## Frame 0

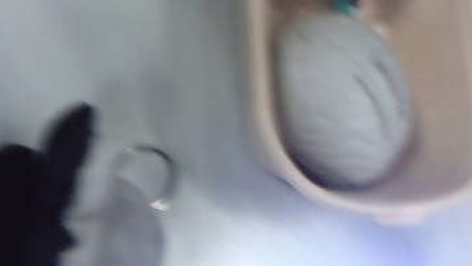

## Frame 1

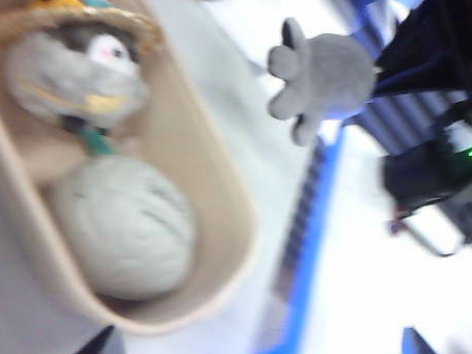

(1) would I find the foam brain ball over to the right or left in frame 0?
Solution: Right
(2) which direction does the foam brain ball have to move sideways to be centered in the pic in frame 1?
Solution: Right
